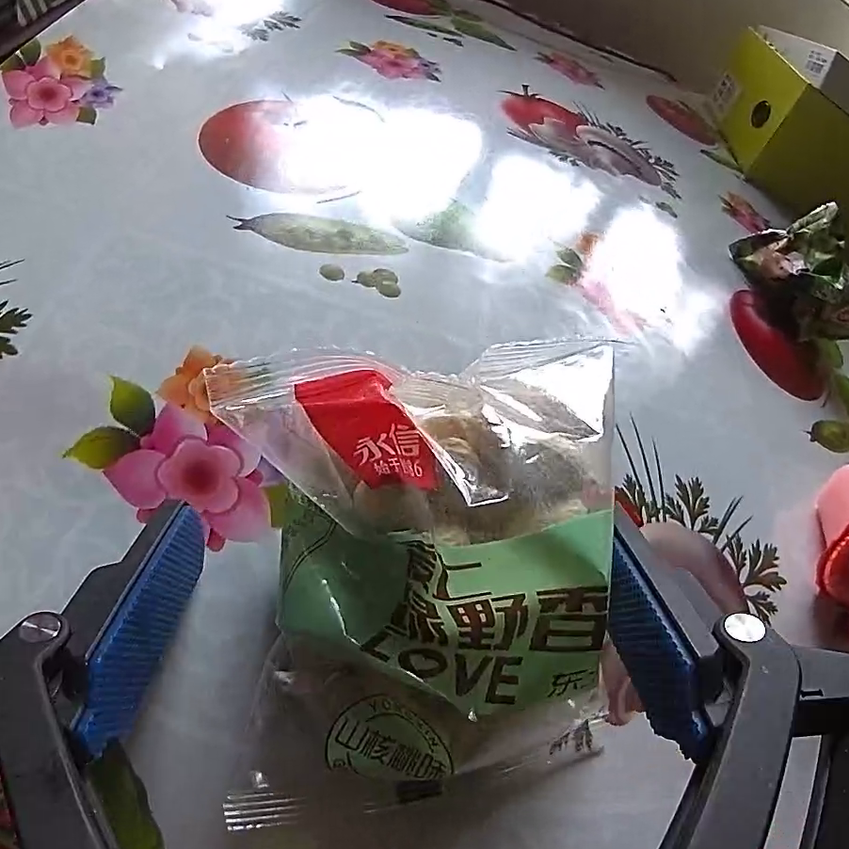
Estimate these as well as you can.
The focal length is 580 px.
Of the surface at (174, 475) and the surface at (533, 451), the surface at (533, 451) is higher.
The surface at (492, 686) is 4.1 cm above the tabletop.
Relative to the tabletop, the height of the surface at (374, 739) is 2.3 cm.
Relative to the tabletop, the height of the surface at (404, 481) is 4.9 cm.
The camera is 12.6 cm above the tabletop.
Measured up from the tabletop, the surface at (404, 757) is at 2.3 cm.
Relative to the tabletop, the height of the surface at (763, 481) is 0.0 cm.
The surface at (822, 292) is 2.9 cm above the tabletop.
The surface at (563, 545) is 5.1 cm above the tabletop.
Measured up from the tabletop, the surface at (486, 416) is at 5.3 cm.
